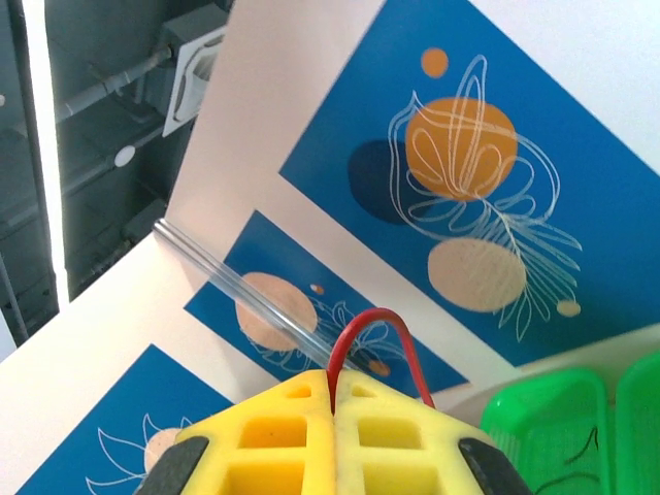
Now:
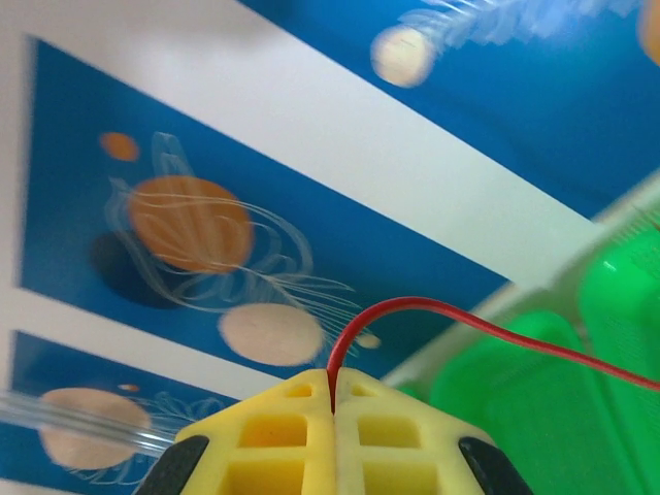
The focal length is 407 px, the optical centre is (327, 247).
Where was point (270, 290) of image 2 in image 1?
[499, 229]
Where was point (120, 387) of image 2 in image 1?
[310, 286]
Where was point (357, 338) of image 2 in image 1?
[557, 301]
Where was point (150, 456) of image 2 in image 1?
[305, 355]
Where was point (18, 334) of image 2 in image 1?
[254, 214]
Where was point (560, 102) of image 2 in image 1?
out of view
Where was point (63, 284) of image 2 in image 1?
[317, 178]
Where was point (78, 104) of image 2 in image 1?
[421, 19]
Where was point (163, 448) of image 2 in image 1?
[318, 353]
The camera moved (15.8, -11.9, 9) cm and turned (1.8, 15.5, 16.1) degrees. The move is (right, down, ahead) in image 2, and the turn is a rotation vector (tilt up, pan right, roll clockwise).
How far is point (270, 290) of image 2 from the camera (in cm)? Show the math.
Match in image 1: (499, 229)
Lens distortion: small
Corrected for the turn = (499, 229) rotated by (-1.8, -15.5, -16.1) degrees = (372, 214)
Disparity in x = 372 - 270 = 102 px
Pixels from centre = 372 - 327 = 45 px
Depth = (focal length * move right - pixels from centre * move ahead) / disparity = (407 * 15.8 - 45 * 9) / 102 = (6430.6 - 405) / 102 = 6025.6 / 102 = 59.1 cm
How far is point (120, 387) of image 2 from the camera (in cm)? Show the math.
Match in image 1: (310, 286)
Lens distortion: small
Corrected for the turn = (310, 286) rotated by (-1.8, -15.5, -16.1) degrees = (211, 320)
Disparity in x = 211 - 120 = 91 px
Pixels from centre = 211 - 327 = -116 px
Depth = (focal length * move right - pixels from centre * move ahead) / disparity = (407 * 15.8 - (-116) * 9) / 91 = (6430.6 - (-1044)) / 91 = 7474.6 / 91 = 82.1 cm
